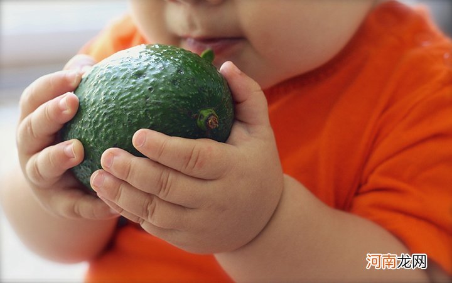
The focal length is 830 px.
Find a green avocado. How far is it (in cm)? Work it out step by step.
Position in the image: (147, 101)
Opposite edges: (63, 126), (225, 81)
Span in pixels = √((225 - 63)² + (126 - 81)²) = 168 px
True span ≈ 8.3 cm
Distance = focal length × true span / span in pixels = 830 × 8.3 / 168 = 41.0 cm
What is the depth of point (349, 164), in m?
0.55
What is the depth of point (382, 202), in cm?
52.3
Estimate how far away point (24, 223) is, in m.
0.59
